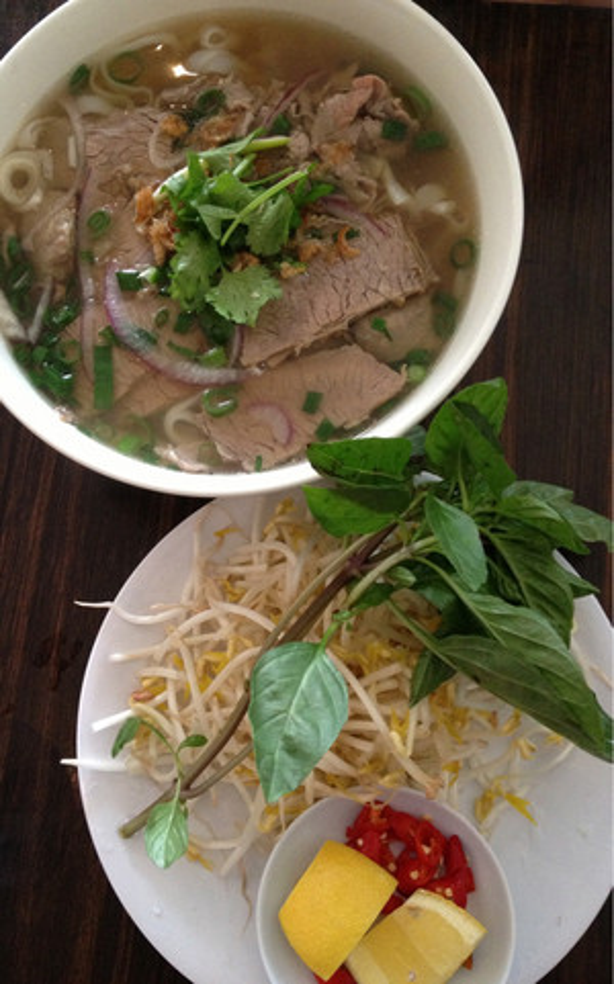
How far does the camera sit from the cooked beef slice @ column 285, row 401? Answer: It's 57.8cm away.
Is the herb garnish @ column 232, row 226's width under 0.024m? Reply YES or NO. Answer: NO.
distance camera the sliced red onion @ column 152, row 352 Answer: 57.5cm.
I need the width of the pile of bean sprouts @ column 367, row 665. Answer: Approximately 18.7cm.
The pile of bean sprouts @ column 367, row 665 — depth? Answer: That's 58.3cm.
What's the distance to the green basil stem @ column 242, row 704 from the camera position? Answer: Close to 55.0cm.
